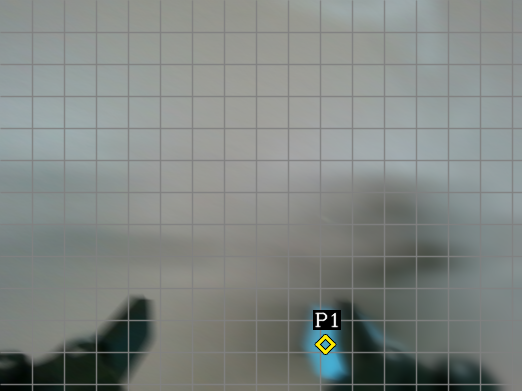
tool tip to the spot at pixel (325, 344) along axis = 18.4 cm
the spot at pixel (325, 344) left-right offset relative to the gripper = right: 8.1 cm
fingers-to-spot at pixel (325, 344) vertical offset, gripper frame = down: 12.0 cm
